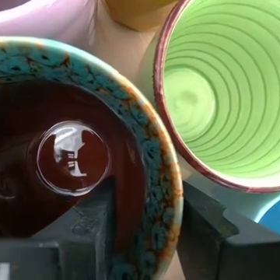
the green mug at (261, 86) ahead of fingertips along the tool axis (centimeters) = 4.6
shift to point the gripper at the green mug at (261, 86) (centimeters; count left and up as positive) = [-6.8, 3.5]
